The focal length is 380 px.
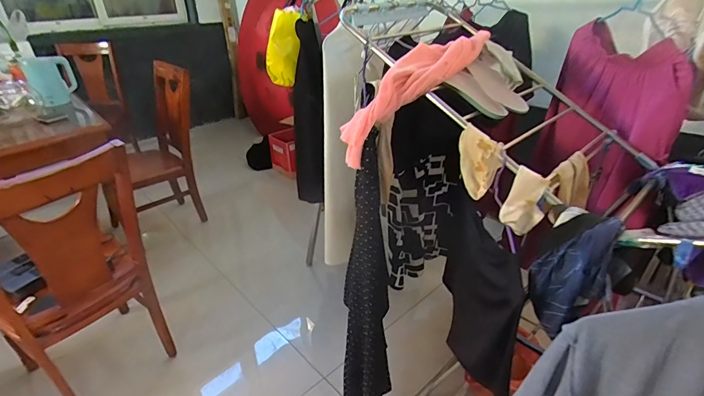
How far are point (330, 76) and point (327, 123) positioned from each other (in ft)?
0.550

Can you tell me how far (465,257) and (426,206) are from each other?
682 millimetres

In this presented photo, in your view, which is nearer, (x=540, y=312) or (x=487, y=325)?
(x=540, y=312)

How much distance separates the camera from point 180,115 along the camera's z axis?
212.8 cm

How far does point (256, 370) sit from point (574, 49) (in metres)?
1.683

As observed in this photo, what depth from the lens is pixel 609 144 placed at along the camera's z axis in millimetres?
952

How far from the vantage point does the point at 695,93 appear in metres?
0.847

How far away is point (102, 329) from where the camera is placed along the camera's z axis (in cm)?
177.1

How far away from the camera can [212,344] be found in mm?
1600

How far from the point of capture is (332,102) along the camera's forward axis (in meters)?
1.322

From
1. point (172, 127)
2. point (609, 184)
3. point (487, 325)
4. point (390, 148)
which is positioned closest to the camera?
point (487, 325)

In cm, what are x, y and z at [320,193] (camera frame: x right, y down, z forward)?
(-12.8, -1.7, 156.4)

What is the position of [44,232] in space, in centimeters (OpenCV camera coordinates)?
(-81.1, 9.2, 100.4)

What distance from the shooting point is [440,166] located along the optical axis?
1511mm

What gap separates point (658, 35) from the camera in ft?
3.342

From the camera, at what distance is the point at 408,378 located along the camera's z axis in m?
1.409

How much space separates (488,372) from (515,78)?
0.718 meters

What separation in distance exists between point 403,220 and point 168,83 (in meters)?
1.662

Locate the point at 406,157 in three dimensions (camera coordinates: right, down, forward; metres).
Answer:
(0.196, -0.144, 1.365)

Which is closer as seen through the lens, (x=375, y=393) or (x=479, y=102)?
(x=479, y=102)

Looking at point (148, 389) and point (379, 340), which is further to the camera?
point (148, 389)

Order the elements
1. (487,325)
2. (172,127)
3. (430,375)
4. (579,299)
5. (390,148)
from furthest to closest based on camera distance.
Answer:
(172,127), (430,375), (390,148), (487,325), (579,299)

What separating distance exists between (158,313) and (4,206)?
0.683 meters
